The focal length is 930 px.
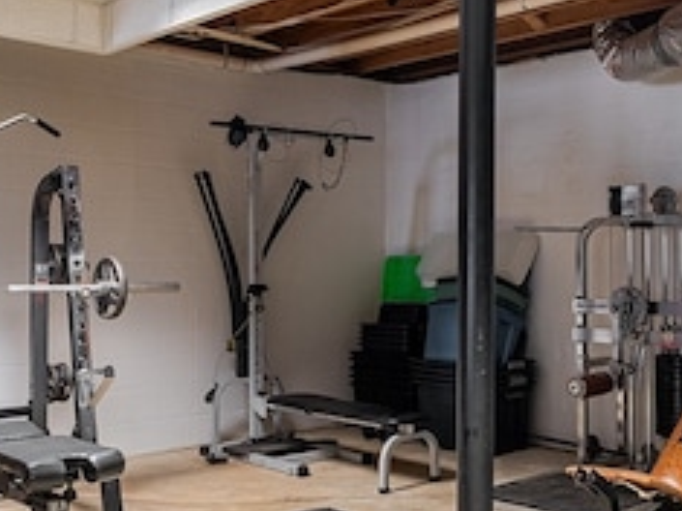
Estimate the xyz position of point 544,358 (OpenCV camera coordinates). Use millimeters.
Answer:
(1427, 717, 6369)

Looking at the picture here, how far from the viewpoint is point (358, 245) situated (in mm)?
7447

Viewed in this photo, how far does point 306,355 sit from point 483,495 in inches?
170

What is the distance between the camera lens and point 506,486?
5129 millimetres

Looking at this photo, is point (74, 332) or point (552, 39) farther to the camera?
point (552, 39)

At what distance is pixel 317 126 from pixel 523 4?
8.97 ft

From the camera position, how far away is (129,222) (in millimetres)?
6279

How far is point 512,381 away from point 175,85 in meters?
3.02

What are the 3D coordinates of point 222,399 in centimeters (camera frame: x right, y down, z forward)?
(-79, 99, 660)

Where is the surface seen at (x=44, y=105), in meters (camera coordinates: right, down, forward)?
(-1.76, -0.91, 5.96)

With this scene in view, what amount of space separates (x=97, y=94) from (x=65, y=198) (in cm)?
157

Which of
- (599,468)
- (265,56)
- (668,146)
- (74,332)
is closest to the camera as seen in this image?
(599,468)

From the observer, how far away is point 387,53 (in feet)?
21.4

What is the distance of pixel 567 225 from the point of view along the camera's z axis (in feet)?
20.3

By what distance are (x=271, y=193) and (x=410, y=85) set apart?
1.50 meters

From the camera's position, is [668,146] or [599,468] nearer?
[599,468]

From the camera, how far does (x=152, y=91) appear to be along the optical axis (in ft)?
20.9

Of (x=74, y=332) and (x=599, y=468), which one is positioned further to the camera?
(x=74, y=332)

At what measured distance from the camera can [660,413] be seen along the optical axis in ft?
16.3

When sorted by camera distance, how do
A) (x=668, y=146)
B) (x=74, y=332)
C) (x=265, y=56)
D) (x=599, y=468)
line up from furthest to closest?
(x=265, y=56) → (x=668, y=146) → (x=74, y=332) → (x=599, y=468)

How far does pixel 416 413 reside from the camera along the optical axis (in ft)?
18.9

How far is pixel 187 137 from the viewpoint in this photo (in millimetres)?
6536

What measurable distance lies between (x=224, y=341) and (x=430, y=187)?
199cm
